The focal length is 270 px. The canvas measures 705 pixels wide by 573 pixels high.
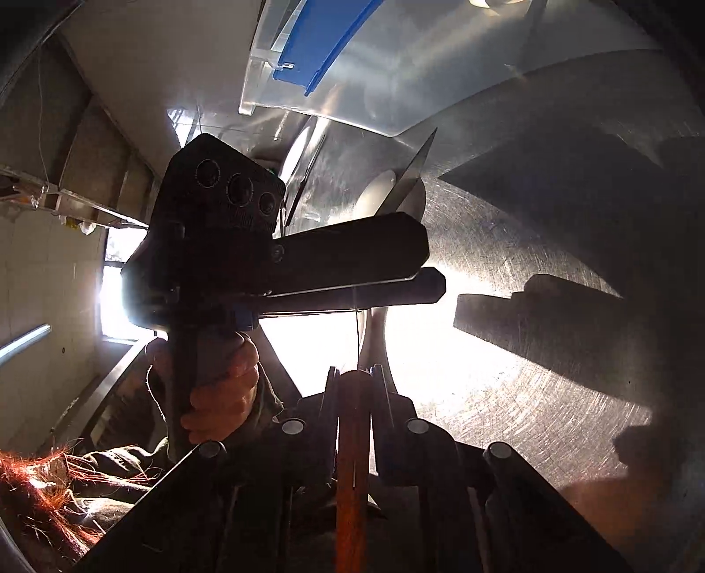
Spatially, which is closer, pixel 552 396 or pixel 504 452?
pixel 504 452

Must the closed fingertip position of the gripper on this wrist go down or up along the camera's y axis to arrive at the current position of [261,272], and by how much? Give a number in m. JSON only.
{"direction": "up", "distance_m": 0.052}

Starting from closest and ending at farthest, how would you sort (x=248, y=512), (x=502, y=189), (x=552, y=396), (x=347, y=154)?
1. (x=248, y=512)
2. (x=552, y=396)
3. (x=502, y=189)
4. (x=347, y=154)

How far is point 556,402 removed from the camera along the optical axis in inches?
3.95

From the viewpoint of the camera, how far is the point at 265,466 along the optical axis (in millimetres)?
62

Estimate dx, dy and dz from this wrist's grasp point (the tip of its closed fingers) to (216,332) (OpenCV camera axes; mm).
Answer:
(-77, -21, 11)

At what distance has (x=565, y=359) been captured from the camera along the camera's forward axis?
0.100 m

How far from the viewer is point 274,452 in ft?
0.226

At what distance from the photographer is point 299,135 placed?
749mm

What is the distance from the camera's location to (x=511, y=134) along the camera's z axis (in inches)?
5.17

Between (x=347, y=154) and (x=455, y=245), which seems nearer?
(x=455, y=245)

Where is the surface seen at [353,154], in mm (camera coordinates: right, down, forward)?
(4, -219, 353)

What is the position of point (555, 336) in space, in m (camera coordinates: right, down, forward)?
(0.102, 0.015, 0.108)

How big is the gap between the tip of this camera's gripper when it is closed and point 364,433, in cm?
3.0

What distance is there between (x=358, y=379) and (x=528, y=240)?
0.119 m

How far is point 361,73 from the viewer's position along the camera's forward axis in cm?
16.5

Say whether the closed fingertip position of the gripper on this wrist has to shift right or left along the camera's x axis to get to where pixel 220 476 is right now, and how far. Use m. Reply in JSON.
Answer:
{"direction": "left", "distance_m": 0.037}

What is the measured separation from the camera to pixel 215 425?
137 mm

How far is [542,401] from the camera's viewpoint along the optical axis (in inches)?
4.24

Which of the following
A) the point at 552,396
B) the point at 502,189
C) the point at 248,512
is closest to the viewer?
the point at 248,512

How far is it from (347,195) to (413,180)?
0.542ft

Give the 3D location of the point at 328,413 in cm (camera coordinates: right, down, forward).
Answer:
(-0.8, 3.8, 9.0)

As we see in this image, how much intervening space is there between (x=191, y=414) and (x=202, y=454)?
8.8 centimetres

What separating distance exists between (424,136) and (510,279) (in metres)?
0.165

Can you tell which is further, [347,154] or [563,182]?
[347,154]

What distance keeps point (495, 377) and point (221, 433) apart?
6.48 inches

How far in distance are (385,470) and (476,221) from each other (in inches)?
6.22
